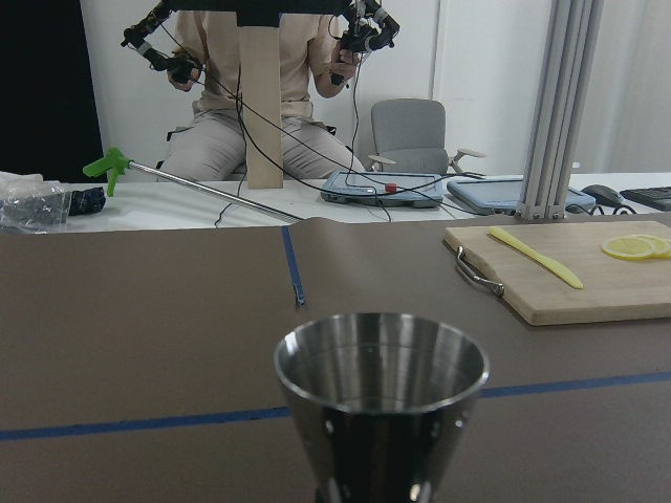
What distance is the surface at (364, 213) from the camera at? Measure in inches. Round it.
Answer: 37
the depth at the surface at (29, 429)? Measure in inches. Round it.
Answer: 11
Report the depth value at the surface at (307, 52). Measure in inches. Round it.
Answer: 48
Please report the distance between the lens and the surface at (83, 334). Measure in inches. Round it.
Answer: 14
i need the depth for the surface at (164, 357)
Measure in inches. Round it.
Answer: 13
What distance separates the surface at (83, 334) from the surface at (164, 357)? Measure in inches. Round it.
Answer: 3
